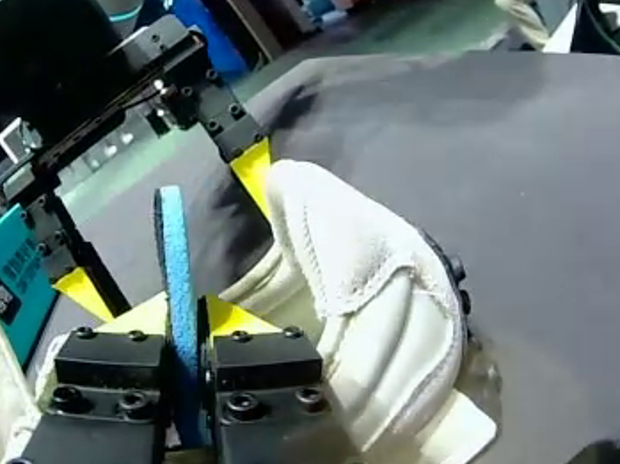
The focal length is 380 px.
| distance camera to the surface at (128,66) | 145 mm. |
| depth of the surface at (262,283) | 138 mm. |
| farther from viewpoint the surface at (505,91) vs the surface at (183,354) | The surface at (505,91). |
